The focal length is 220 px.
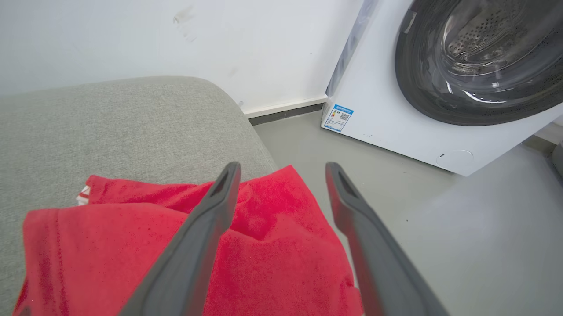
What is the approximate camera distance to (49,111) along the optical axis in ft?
0.74

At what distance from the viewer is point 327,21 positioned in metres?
0.60

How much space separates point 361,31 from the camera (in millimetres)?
604

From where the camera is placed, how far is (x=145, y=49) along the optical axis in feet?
1.42

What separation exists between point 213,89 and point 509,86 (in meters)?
0.76

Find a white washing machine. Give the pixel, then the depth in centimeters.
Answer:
(396, 127), 77.2 centimeters

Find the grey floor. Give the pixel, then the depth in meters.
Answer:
(462, 246), 0.620 meters

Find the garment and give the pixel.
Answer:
(132, 254)

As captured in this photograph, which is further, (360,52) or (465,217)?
(465,217)

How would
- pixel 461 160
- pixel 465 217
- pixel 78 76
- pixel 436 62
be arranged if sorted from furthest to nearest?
pixel 461 160 > pixel 465 217 > pixel 436 62 > pixel 78 76

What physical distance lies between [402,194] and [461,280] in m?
0.27

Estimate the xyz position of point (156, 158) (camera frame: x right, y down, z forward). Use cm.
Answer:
(-12.7, 0.2, 21.8)

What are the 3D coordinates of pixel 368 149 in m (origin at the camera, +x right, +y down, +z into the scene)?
(0.347, -0.026, 0.847)

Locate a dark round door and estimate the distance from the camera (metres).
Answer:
(480,57), 0.546 metres

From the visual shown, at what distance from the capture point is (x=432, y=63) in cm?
55.3

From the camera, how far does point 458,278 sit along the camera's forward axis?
55.1cm

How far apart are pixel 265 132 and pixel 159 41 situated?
0.43m

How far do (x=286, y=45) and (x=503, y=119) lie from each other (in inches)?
26.34

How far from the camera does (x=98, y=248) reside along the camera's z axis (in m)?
0.13

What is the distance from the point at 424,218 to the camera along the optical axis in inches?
26.05

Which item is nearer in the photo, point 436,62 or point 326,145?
point 436,62
